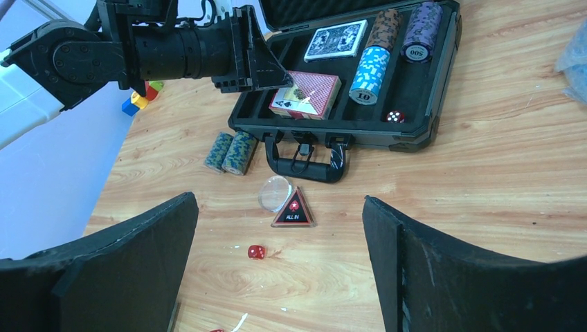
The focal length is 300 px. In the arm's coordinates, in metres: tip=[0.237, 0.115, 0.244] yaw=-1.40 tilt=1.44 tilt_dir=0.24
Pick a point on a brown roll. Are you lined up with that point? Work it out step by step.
Brown roll: at (387, 20)
Where the gripper would land if it went straight down: (396, 277)
Error right in the picture ~ 0.065 m, after correcting for the viewing angle (in raw pixels, the point is left of the landing spot)
Error up in the picture ~ 0.317 m
Picture right, in the arm's axes = (cos(yaw), sin(yaw)) = (cos(-1.40), sin(-1.40)) = (0.170, -0.985)
Picture up, in the arm's axes = (-sin(yaw), cos(yaw)) = (0.985, 0.170)
Move = error right * picture right + error up * picture up = 0.065 * (0.170, -0.985) + 0.317 * (0.985, 0.170) = (0.323, -0.010) m
Goal = tip + move = (0.237, 0.115) + (0.323, -0.010) = (0.560, 0.105) m
Length of the move = sqrt(0.323**2 + (-0.010)**2) = 0.323 m
Lined up (within 0.02 m)? 0.323 >= 0.02, so no
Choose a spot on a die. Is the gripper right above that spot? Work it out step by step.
Die: at (255, 249)
Where the gripper would land if it went straight down: (396, 277)
Error right in the picture ~ -0.179 m
Error up in the picture ~ 0.052 m
Picture right, in the arm's axes = (cos(yaw), sin(yaw)) = (cos(-1.40), sin(-1.40)) = (0.170, -0.985)
Picture up, in the arm's axes = (-sin(yaw), cos(yaw)) = (0.985, 0.170)
Move = error right * picture right + error up * picture up = -0.179 * (0.170, -0.985) + 0.052 * (0.985, 0.170) = (0.021, 0.185) m
Goal = tip + move = (0.237, 0.115) + (0.021, 0.185) = (0.258, 0.300) m
Length of the move = sqrt(0.021**2 + 0.185**2) = 0.186 m
Lined up (within 0.02 m)? 0.186 >= 0.02, so no
